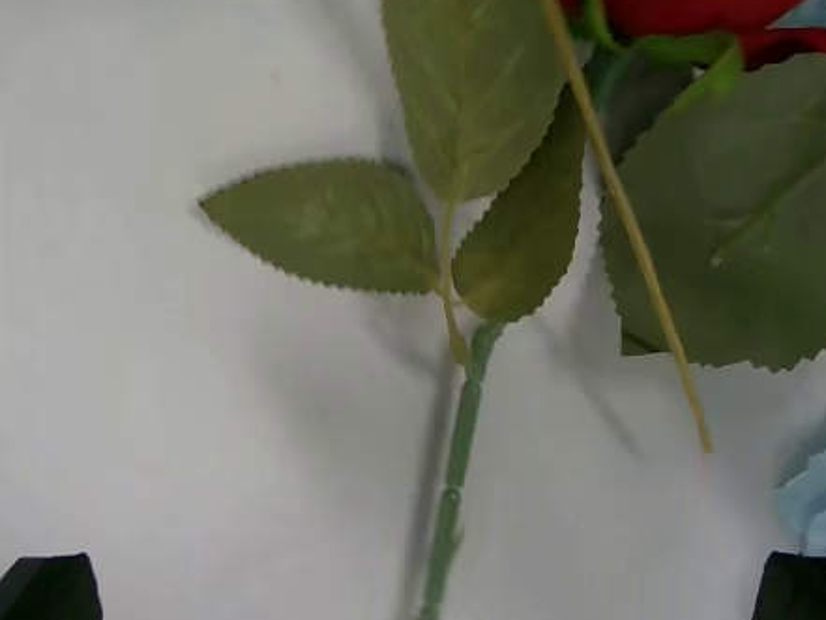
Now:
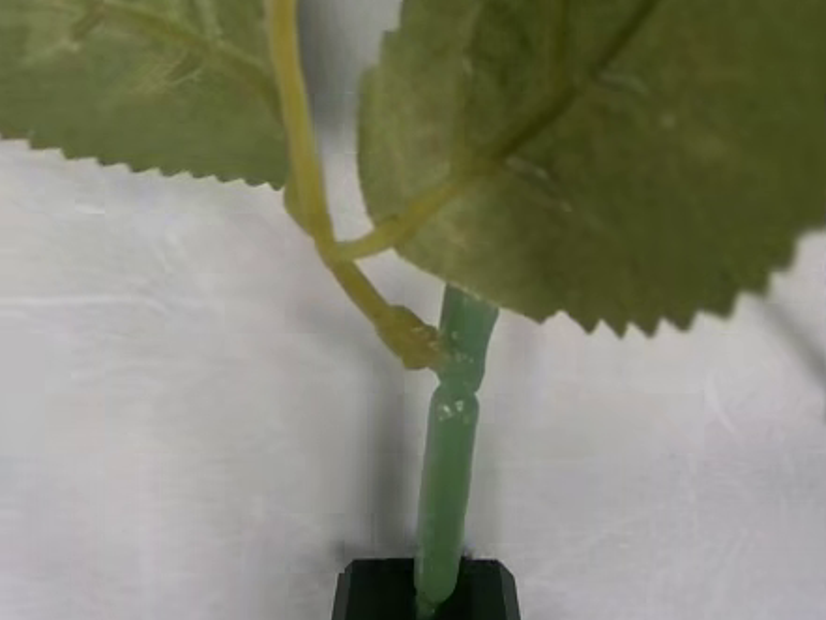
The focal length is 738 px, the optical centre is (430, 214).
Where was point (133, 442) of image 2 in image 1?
[211, 386]
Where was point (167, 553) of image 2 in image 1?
[221, 457]
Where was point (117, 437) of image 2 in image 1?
[202, 383]
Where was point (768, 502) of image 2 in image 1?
[548, 415]
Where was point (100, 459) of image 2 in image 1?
[190, 397]
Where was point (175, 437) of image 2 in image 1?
[235, 382]
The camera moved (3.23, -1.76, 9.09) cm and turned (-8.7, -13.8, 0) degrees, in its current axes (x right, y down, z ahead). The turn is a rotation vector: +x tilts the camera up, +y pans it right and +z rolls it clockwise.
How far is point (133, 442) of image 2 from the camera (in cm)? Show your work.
Match in image 1: (211, 386)
Lens distortion: small
Without the rotation = (211, 386) rotated by (8.7, 13.8, 0) degrees = (398, 266)
Shift in x = 398 − 133 = 265 px
Pixels from centre = 398 − 430 = -32 px
Depth = (focal length × move right − pixels from centre × move ahead) / shift = (738 × 3.23 − (-32) × 9.09) / 265 = (2383.74 − (-290.88)) / 265 = 2674.62 / 265 = 10.1 cm
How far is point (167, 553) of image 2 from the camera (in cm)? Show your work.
Match in image 1: (221, 457)
Lens distortion: small
Without the rotation = (221, 457) rotated by (8.7, 13.8, 0) degrees = (408, 331)
Shift in x = 408 − 167 = 241 px
Pixels from centre = 408 − 430 = -22 px
Depth = (focal length × move right − pixels from centre × move ahead) / shift = (738 × 3.23 − (-22) × 9.09) / 241 = (2383.74 − (-199.98)) / 241 = 2583.72 / 241 = 10.7 cm
